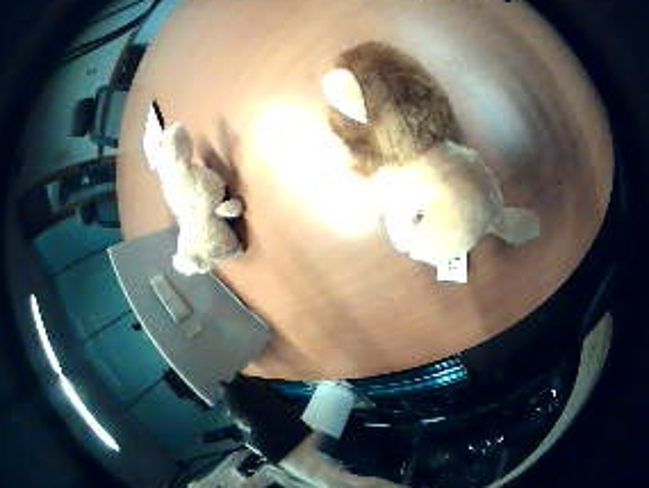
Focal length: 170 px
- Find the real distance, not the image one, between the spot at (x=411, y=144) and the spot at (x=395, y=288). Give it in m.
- 0.141 m
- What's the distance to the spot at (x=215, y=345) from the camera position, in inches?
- 8.2 in
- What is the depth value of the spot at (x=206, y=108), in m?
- 0.175 m
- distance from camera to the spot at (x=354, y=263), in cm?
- 17.7 cm
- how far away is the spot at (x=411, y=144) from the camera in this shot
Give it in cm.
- 6.8 cm
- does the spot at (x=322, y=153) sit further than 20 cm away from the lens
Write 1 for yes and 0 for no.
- 0
